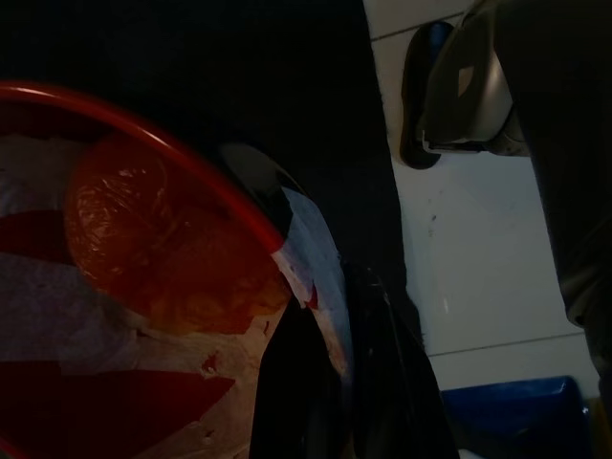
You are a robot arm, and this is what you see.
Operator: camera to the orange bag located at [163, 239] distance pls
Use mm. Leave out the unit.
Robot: 121
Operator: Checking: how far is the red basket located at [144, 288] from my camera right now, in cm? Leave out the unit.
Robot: 12.6
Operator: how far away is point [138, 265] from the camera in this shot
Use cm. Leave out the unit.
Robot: 12.2
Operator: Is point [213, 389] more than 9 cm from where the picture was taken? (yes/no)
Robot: Yes.
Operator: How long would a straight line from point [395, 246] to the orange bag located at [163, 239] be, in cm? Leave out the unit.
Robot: 54.6
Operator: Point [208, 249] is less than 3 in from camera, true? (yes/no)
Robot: No.
